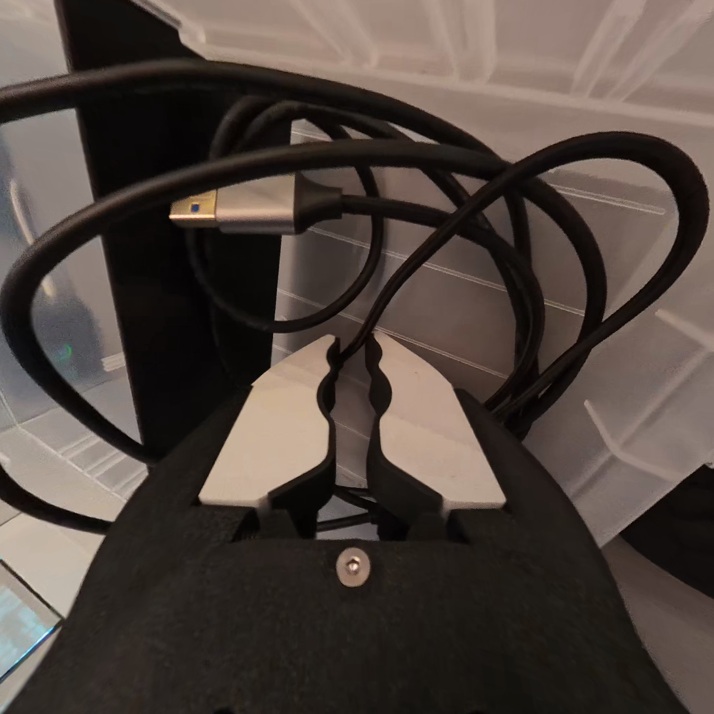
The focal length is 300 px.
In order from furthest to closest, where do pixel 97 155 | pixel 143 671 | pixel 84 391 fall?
pixel 84 391
pixel 97 155
pixel 143 671

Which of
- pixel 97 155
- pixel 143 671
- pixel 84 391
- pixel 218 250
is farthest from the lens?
pixel 84 391

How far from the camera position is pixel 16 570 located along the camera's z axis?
2.00m

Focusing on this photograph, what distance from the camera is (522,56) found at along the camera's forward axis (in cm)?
5.4

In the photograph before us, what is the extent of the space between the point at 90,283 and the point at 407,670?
0.978 feet

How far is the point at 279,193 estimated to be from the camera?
3.04 inches

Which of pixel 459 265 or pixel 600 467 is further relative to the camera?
pixel 459 265

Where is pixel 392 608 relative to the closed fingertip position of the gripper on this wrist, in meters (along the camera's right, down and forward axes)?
(0.006, 0.046, -0.099)

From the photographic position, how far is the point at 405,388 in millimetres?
95

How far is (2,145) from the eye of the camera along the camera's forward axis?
205mm

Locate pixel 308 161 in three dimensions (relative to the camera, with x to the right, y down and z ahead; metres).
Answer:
(-0.010, -0.041, 0.062)

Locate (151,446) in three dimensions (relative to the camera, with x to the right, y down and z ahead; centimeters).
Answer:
(-7.7, 3.3, 11.2)

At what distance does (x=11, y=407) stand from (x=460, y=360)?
0.26 meters

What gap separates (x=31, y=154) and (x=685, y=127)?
0.33 meters

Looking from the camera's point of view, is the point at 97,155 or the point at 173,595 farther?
the point at 97,155

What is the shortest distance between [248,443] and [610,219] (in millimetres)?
127

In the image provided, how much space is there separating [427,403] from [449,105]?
0.10m

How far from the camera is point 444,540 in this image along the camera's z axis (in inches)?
2.20

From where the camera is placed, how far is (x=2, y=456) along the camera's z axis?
0.566 ft

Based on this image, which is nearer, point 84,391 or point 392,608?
point 392,608

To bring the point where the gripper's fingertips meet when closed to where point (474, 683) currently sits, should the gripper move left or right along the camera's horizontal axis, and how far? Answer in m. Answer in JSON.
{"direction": "right", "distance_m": 0.016}

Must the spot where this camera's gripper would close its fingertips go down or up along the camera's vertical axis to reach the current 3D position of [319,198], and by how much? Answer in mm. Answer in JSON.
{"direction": "up", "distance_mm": 33}

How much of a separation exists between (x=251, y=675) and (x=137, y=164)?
10.3 centimetres

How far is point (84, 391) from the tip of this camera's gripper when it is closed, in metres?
0.21

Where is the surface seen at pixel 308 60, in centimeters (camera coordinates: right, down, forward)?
(-1.2, -7.3, 7.3)

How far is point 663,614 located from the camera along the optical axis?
5.70 inches

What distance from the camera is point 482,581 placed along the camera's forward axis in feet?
0.16
